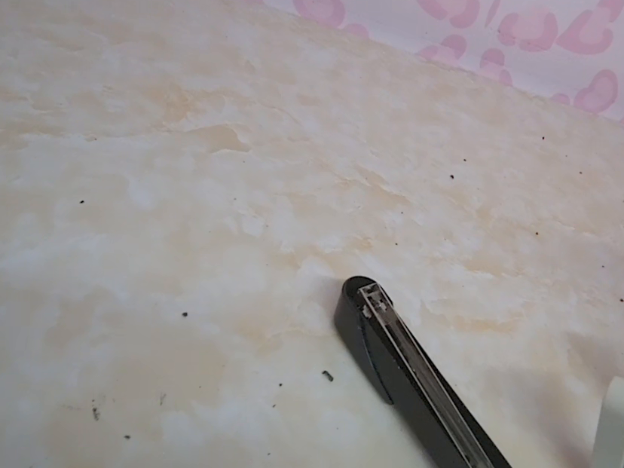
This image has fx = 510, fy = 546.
What's the camera depth reading for the black stapler at column 445, row 431? Round it. Tell me briefly.
Answer: Looks like 24cm.
What is the depth value of pixel column 622, row 305? Round it. Tell me briefly.
Answer: Approximately 37cm.
Is distance camera to pixel column 243, row 157 smaller than 20cm? Answer yes or no.
Answer: No.
Distance from pixel column 591, row 267 to the black stapler at column 445, row 431? Round it. Tell me briefly.
Answer: Estimated: 24cm.
Find the depth of pixel column 78, row 463. Round it. Answer in a sentence.
Answer: The camera is 22cm from pixel column 78, row 463.
How far away from the viewer does pixel column 292, row 163 sit? Round it. Tell me briefly.
Answer: 38cm.
How far off is pixel column 274, row 362 from whoever took this picture? Round it. Tell me briefly.
Answer: Approximately 27cm.
